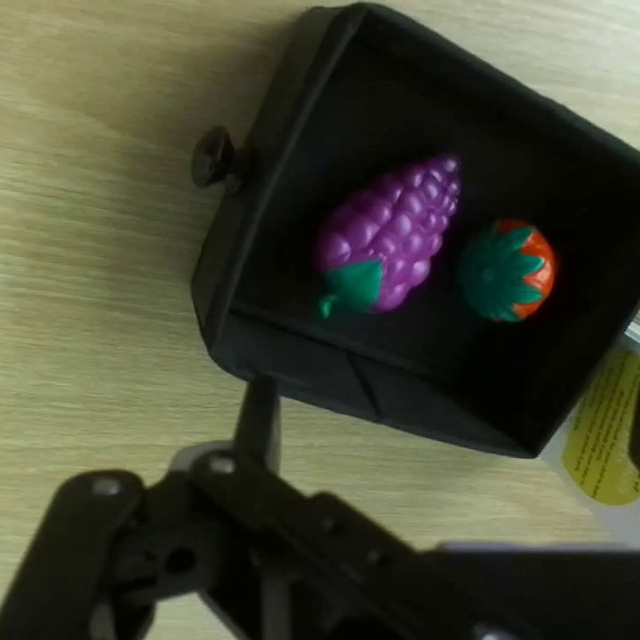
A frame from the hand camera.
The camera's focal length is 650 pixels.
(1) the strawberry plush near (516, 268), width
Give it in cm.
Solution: 4.5 centimetres.
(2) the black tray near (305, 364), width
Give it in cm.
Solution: 18.3 centimetres.
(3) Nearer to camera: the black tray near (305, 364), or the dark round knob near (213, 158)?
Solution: The dark round knob.
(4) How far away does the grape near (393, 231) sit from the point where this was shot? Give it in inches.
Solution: 10.5 inches.
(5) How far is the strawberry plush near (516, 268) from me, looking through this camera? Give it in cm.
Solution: 28.6 centimetres.
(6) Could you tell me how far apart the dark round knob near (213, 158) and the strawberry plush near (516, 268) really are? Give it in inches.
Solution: 5.4 inches.
